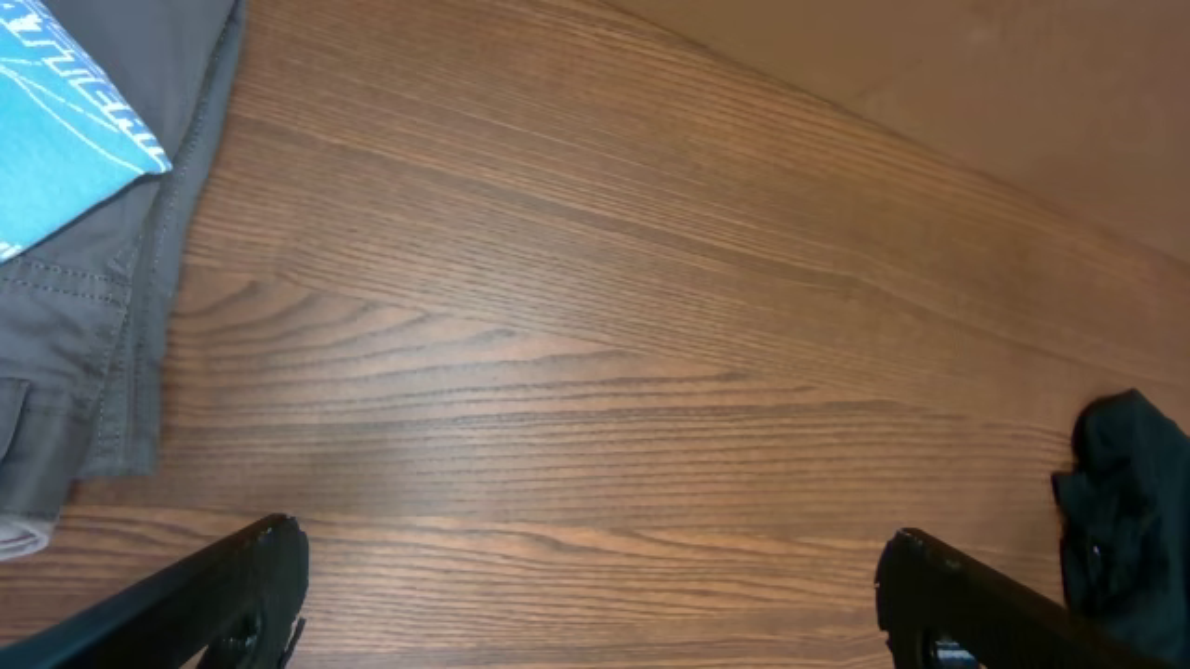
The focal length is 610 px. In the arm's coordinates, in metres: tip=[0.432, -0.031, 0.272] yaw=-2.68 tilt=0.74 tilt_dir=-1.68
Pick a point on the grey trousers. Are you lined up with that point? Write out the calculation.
Grey trousers: at (88, 287)
Spot straight below the gripper: (378, 456)
Offset right in the image ~ -0.121 m
Offset up in the image ~ 0.071 m
Image right, in the arm's axes = (cos(yaw), sin(yaw)) = (cos(-2.68), sin(-2.68)) = (-0.895, -0.445)
Image up, in the arm's axes = (-sin(yaw), cos(yaw)) = (0.445, -0.895)
Move = offset right * image right + offset up * image up = -0.121 * (-0.895, -0.445) + 0.071 * (0.445, -0.895) = (0.140, -0.010) m
New position = tip + move = (0.432, -0.031) + (0.140, -0.010) = (0.572, -0.041) m
Distance to move = sqrt(0.140**2 + (-0.010)**2) = 0.140 m
Lined up (within 0.02 m)? 0.140 >= 0.02, so no
